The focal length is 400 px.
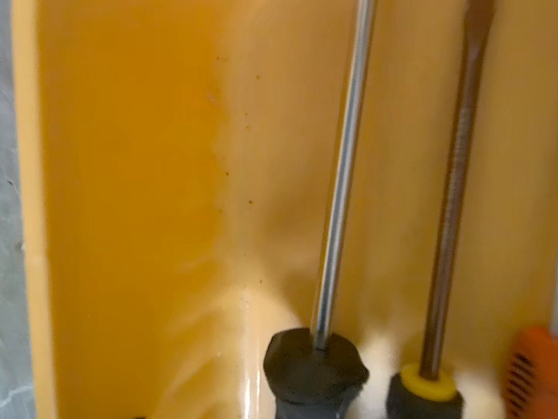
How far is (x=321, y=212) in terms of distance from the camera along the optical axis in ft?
0.392

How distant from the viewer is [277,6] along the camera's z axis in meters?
0.114

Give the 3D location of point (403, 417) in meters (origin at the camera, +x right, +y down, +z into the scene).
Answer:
(0.032, 0.050, 0.105)

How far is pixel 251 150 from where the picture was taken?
123 millimetres

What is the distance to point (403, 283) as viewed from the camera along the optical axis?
11.6 cm

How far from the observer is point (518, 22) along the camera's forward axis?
0.326 ft

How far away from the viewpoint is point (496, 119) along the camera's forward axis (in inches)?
4.09

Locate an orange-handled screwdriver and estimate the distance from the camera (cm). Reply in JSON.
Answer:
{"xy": [551, 408], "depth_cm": 10.4}

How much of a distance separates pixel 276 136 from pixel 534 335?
85 millimetres

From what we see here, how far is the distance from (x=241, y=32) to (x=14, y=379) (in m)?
0.166

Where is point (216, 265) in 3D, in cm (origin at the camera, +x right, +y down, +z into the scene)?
(-2.0, 1.7, 12.5)

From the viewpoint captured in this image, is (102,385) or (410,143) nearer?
(102,385)

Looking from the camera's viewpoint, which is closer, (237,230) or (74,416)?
(74,416)

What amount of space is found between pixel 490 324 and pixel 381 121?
5.9cm

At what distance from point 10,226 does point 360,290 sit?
0.140 meters

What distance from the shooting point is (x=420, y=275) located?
0.376 feet

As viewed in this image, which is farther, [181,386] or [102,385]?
[181,386]

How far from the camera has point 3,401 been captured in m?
0.169
